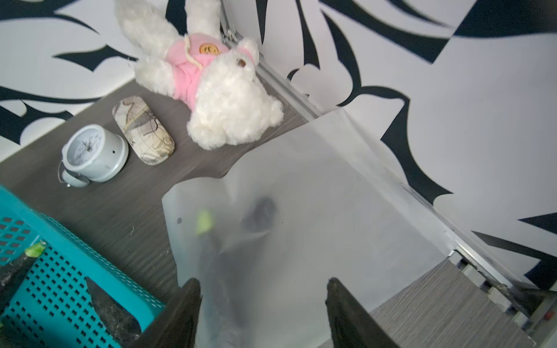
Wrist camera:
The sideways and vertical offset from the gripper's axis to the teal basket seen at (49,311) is 310 mm to the left and 195 mm down.
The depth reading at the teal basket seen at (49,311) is 275 mm.
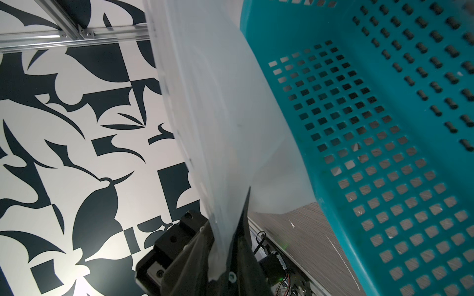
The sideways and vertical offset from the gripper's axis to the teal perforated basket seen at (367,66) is 141 mm to the right and 83 mm up.
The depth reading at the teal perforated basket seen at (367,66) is 168 mm.
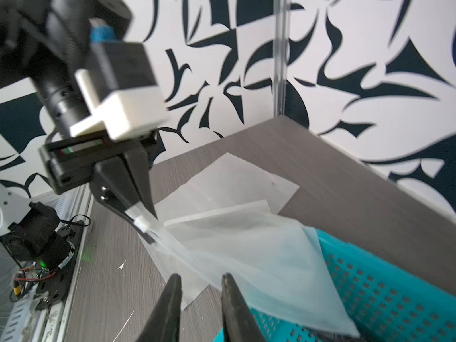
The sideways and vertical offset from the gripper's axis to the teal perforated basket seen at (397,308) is 212 mm to the right and 133 mm down.
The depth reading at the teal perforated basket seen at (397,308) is 213 mm.
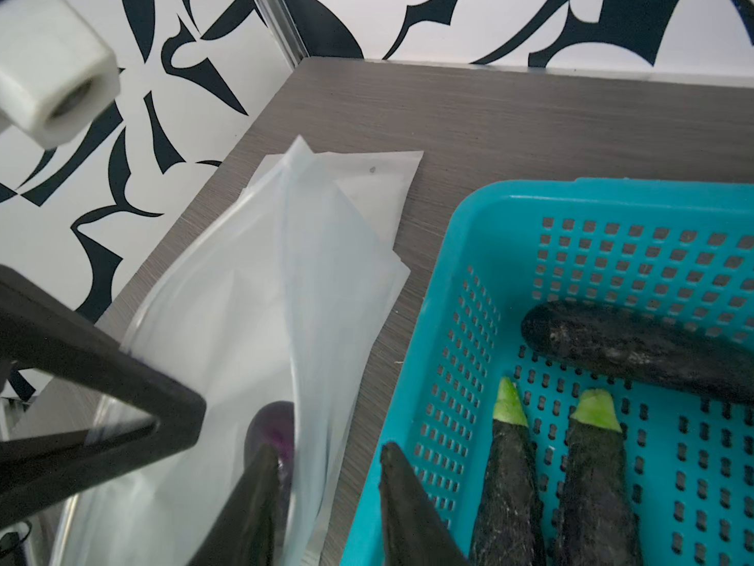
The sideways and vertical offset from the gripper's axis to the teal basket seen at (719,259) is 199 mm to the right and 8 mm up.
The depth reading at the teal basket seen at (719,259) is 180 mm.
